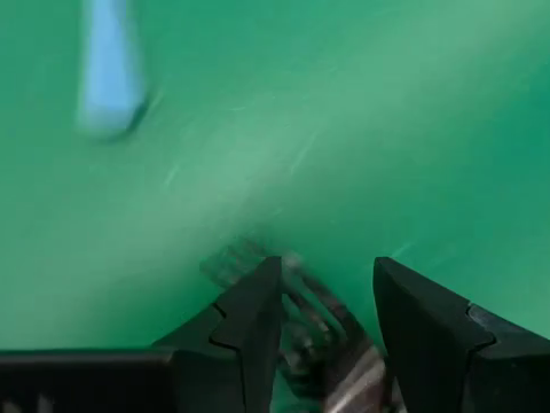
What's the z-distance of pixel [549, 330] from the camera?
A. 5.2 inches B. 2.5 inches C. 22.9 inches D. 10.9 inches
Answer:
A.
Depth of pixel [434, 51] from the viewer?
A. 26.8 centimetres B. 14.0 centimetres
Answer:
B.
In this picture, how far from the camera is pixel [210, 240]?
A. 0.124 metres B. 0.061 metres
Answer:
A.
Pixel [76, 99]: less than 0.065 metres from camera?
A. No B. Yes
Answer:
A.
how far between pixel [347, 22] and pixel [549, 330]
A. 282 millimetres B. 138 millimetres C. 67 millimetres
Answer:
B.
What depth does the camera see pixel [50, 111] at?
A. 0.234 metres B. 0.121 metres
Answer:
B.
